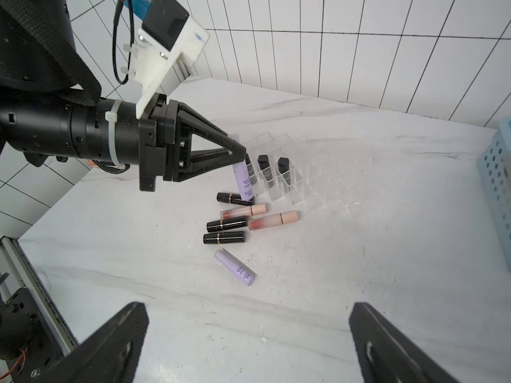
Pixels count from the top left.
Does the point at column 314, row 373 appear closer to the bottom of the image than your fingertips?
Yes.
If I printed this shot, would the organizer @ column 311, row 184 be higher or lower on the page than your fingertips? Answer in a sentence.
In the shot, the organizer @ column 311, row 184 appears higher than the fingertips.
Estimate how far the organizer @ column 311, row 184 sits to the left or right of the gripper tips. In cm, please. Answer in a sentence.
The left/right gap between the gripper fingers and the organizer @ column 311, row 184 measures 12.4cm to the right.
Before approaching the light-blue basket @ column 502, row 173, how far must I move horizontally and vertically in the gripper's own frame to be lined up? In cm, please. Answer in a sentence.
To center the light-blue basket @ column 502, row 173 on the tool axis, the gripper moves 37.5cm to the right and 3.1cm down.
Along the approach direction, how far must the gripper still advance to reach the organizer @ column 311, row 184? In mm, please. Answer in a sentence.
Looking down the gripper's axis, the fingertips are behind the organizer @ column 311, row 184 by 335mm.
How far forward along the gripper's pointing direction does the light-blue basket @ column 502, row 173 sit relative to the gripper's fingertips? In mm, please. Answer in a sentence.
The fingertips would draw level with the light-blue basket @ column 502, row 173 after a forward move of 236mm.
